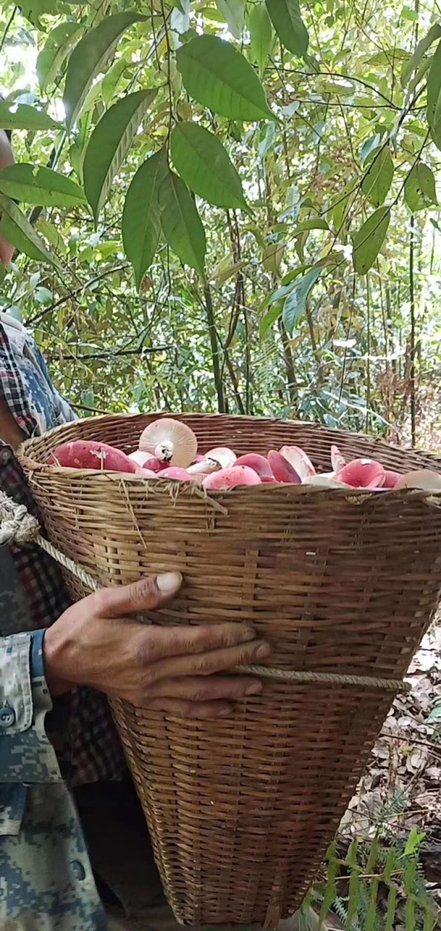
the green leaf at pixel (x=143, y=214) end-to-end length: 0.093 meters
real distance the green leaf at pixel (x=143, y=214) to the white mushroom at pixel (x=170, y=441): 0.411 meters
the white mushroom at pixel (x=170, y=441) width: 0.057 meters
